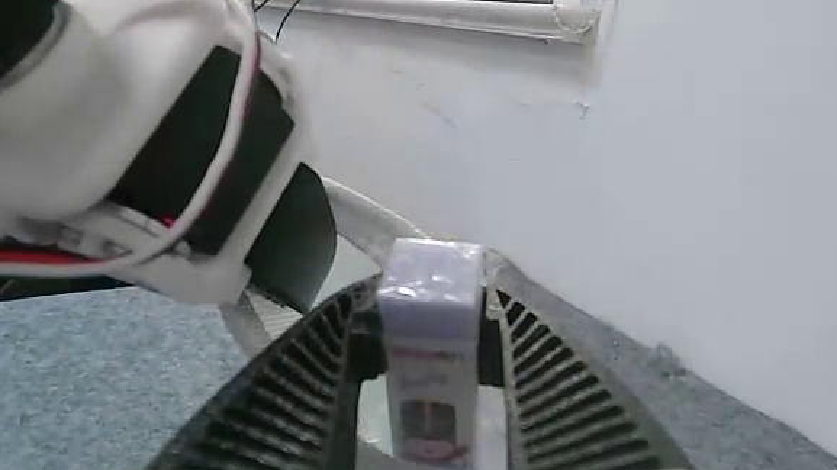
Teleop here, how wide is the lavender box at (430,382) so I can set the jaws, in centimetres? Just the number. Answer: 1.8
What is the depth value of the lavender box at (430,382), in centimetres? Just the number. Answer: 12.5
